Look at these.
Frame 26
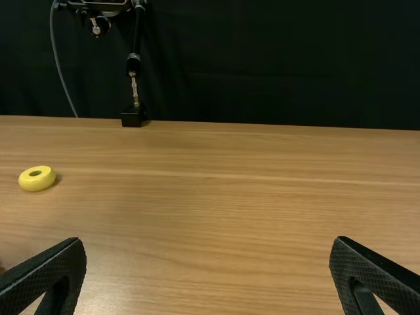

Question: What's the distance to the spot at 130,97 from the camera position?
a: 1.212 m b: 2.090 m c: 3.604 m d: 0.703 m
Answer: d

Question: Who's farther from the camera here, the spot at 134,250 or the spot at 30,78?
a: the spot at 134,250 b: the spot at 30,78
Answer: b

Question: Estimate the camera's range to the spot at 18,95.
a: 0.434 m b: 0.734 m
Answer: b

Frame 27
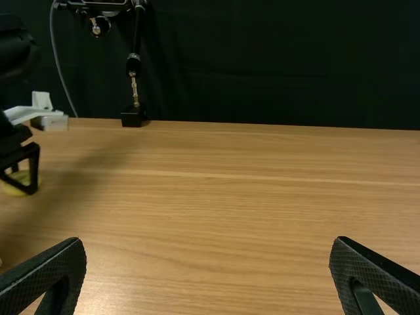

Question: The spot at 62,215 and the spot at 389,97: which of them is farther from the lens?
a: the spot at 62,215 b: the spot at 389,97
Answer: b

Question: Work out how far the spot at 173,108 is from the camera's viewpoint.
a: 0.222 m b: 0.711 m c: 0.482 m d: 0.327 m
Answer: b

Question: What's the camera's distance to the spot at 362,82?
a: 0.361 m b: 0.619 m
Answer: b

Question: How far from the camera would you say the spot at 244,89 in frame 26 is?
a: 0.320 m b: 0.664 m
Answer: b

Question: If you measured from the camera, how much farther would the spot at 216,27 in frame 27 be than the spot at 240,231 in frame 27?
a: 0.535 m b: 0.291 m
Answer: b

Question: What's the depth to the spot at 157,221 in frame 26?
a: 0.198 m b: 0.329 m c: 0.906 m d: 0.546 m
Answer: b

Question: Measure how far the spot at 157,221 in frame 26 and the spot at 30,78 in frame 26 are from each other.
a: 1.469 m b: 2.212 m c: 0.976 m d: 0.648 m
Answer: d

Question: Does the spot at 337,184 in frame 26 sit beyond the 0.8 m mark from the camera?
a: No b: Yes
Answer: a

